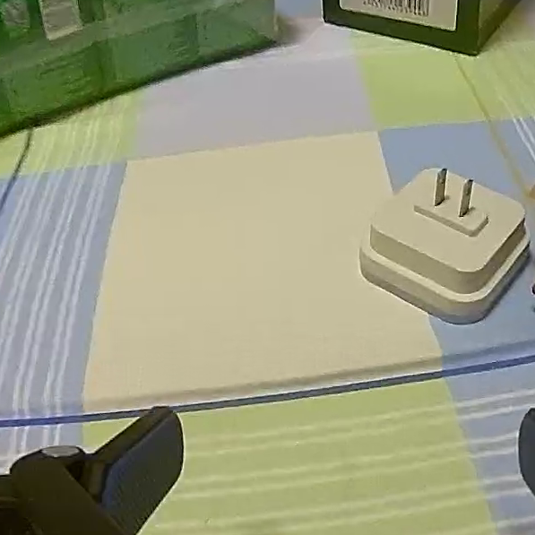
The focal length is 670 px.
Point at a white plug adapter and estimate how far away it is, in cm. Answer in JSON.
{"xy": [447, 241], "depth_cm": 27.9}
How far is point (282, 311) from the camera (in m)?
0.288
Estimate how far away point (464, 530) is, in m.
0.215
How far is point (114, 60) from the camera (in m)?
0.398
